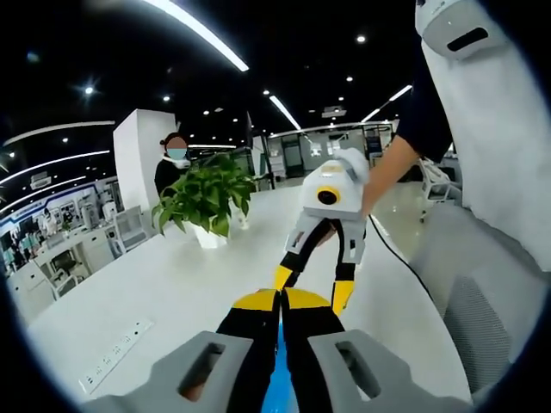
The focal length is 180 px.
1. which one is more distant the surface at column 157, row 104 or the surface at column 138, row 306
the surface at column 157, row 104
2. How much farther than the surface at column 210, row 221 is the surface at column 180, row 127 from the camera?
3.02 meters
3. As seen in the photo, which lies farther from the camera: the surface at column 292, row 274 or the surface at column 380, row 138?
the surface at column 380, row 138
